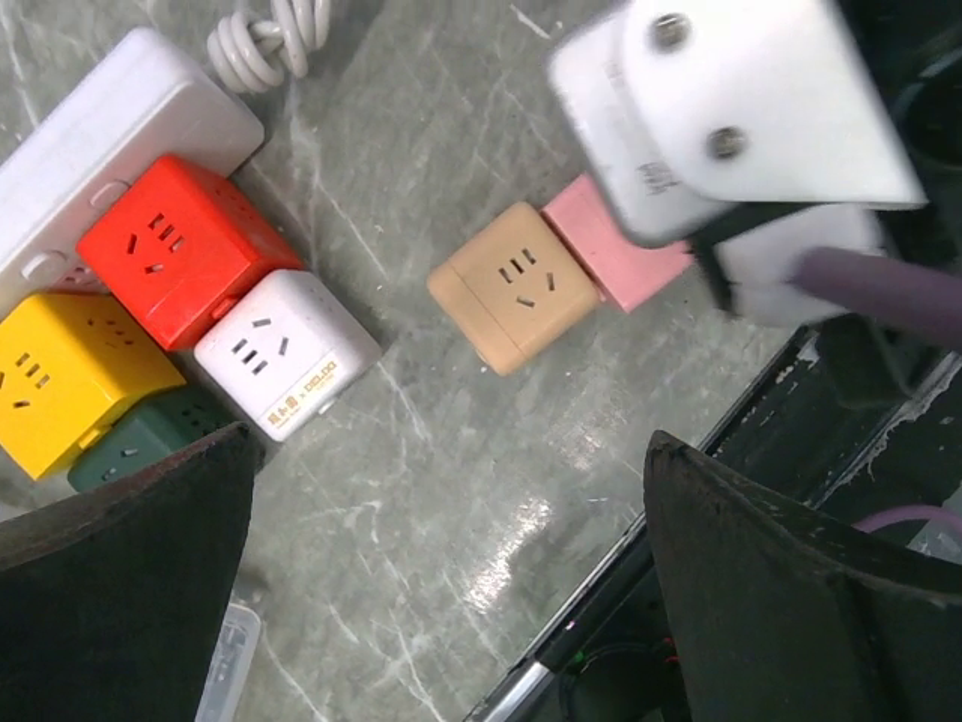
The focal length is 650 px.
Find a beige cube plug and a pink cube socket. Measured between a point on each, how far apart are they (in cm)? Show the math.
Beige cube plug: pixel (516, 292), depth ~ 27.8 cm
Pink cube socket: pixel (630, 269), depth ~ 27.6 cm
Difference across the image ~ 4.9 cm
Depth difference = 27.8 - 27.6 = 0.2 cm
Straight-line distance = sqrt(difference across the image**2 + depth difference**2) = sqrt(4.9**2 + 0.2**2) = 4.9 cm
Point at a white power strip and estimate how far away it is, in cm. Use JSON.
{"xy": [148, 109], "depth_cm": 24.4}
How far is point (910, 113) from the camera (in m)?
0.143
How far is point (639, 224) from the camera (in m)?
0.111
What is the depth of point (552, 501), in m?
0.354
